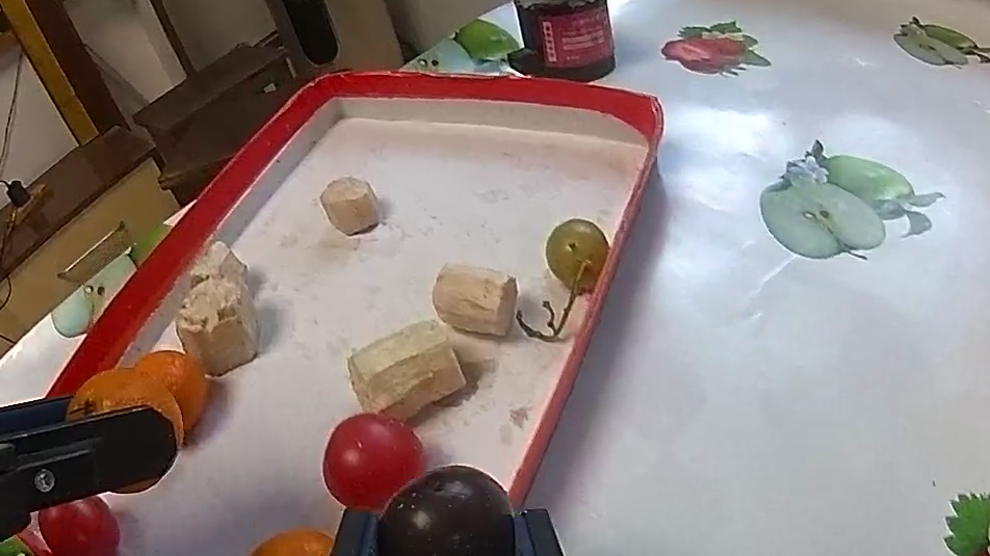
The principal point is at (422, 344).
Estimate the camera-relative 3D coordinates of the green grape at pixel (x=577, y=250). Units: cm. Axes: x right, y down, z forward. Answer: 5.1, -4.2, 23.4
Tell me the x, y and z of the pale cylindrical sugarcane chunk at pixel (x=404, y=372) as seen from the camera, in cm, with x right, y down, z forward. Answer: -1.2, 0.3, 21.3
